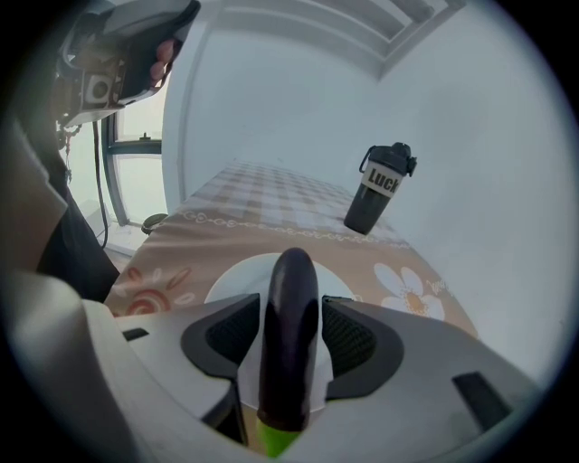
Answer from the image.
[request] What is the distance between the dark purple eggplant at (288, 325) and the white plate at (230, 280), measured point to point? Answer in a sentence.
[reply] The dark purple eggplant at (288, 325) and the white plate at (230, 280) are 7.3 centimetres apart.
[request] How far is the white plate at (230, 280) from me, looking through this camera? Answer in a sentence.
[reply] Measured from the camera, the white plate at (230, 280) is 12.5 centimetres away.
[request] Estimate the camera's range to the point at (242, 273). Answer in a sentence.
[reply] The range from the camera to the point at (242, 273) is 13.7 centimetres.
[request] the camera and the point at (185, 246) more than 12 centimetres apart?
[reply] yes
[request] Between the point at (185, 246) and the point at (384, 197), what's the distance? Answer in a sentence.
[reply] The real-world distance between the point at (185, 246) and the point at (384, 197) is approximately 35.7 centimetres.
